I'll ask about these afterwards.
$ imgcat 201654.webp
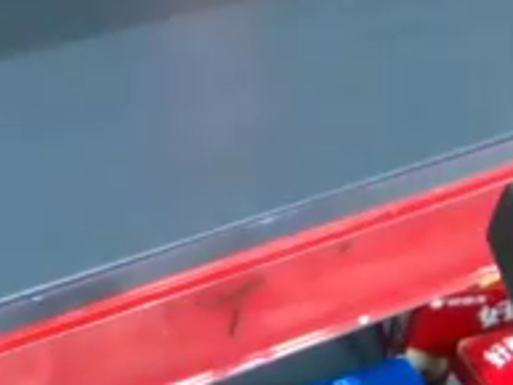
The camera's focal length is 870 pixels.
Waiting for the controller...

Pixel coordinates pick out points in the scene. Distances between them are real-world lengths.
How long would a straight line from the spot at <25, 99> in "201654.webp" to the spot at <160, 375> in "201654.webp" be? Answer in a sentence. A straight line from the spot at <25, 99> in "201654.webp" to the spot at <160, 375> in "201654.webp" would be 0.119 metres long.
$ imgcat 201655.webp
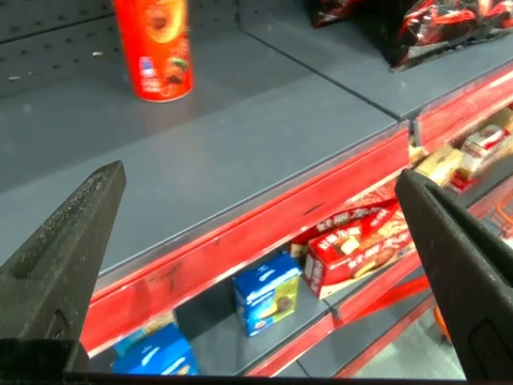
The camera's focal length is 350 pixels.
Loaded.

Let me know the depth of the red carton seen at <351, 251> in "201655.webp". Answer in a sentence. The red carton seen at <351, 251> in "201655.webp" is at a depth of 0.618 metres.
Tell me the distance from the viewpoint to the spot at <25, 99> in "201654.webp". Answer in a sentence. From where the picture was taken, the spot at <25, 99> in "201654.webp" is about 0.323 metres away.
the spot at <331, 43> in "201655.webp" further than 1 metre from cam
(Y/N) N
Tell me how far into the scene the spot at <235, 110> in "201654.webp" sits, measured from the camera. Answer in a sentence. The spot at <235, 110> in "201654.webp" has a depth from the camera of 0.330 metres.
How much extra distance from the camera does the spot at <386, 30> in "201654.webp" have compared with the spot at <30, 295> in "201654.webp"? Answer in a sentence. The spot at <386, 30> in "201654.webp" sits deeper in the scene than the spot at <30, 295> in "201654.webp", by 0.125 metres.
